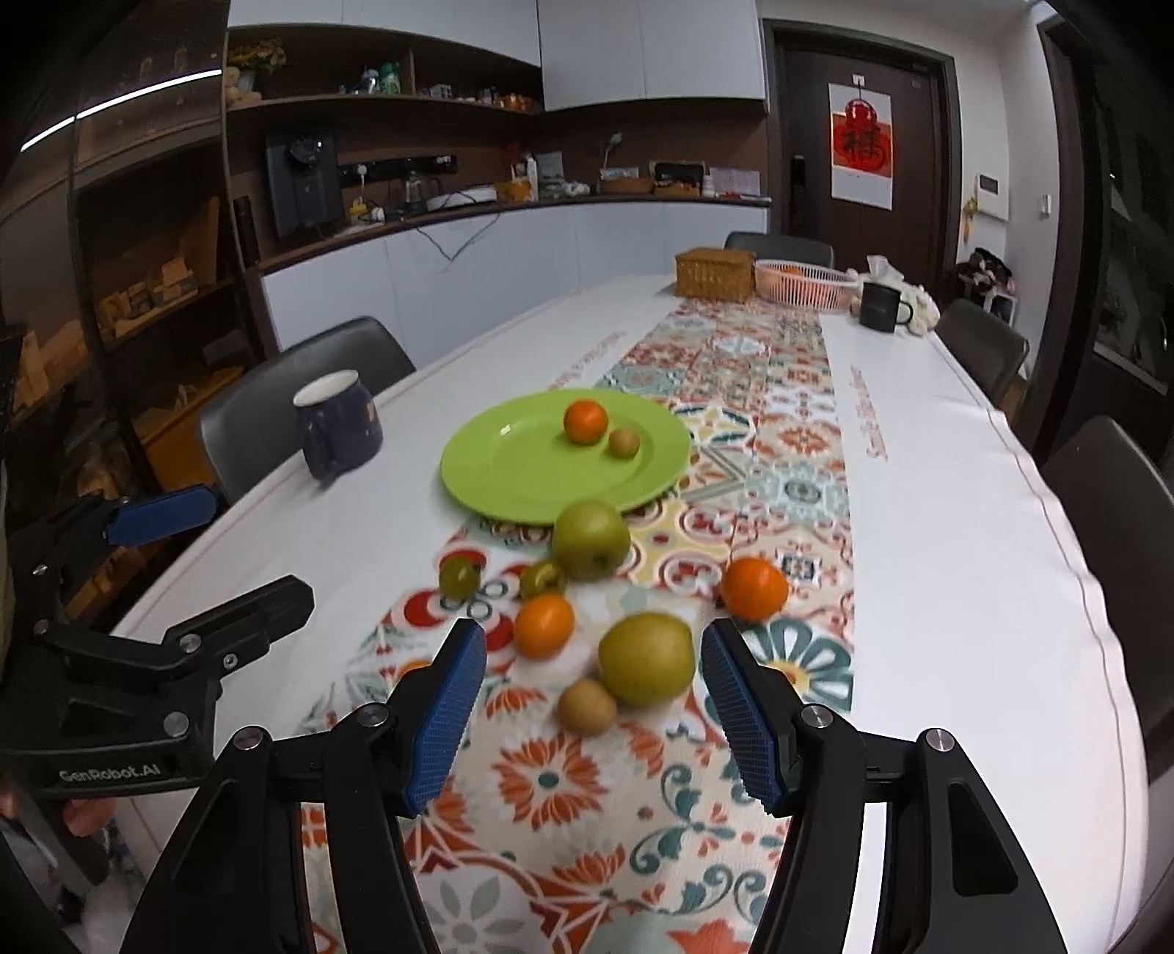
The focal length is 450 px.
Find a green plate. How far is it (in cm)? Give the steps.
Pixel: (511, 465)
Edges: (442, 477), (688, 432)
Size in pixels = √((688 - 442)² + (477 - 432)²) = 250 px
Actual size ≈ 21.4 cm
Depth = focal length · actual size / size in pixels = 450 · 21.4 / 250 = 38.5 cm
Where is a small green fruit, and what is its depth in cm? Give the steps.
Pixel: (544, 577)
Edges: (519, 583), (565, 574)
Size in pixels = √((565 - 519)² + (583 - 574)²) = 47 px
Actual size ≈ 2.7 cm
Depth = focal length · actual size / size in pixels = 450 · 2.7 / 47 = 25.9 cm
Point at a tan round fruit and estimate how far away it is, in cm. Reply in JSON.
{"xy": [585, 704], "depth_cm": 19.8}
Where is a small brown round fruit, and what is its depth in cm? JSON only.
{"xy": [625, 442], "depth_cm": 38.2}
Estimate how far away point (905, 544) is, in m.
0.289
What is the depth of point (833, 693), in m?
0.207
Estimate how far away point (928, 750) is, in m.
0.059
